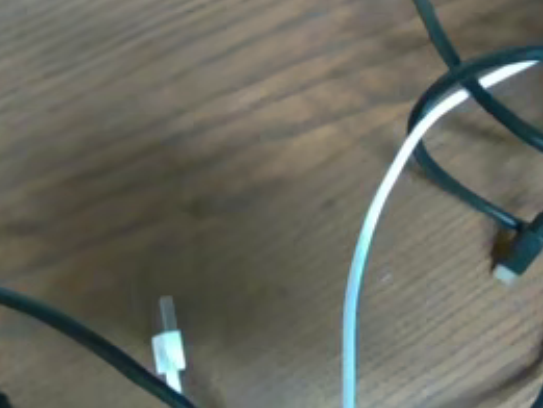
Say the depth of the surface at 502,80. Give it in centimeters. 27.9 centimetres
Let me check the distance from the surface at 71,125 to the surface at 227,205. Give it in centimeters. 7.2 centimetres
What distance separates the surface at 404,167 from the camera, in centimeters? 26.7 centimetres
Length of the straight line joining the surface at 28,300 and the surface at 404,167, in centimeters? 15.2 centimetres
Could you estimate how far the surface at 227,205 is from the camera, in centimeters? 26.4 centimetres
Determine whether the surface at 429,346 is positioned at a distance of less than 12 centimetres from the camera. no
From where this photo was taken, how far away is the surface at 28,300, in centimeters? 25.2 centimetres
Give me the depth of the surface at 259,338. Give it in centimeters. 24.8 centimetres
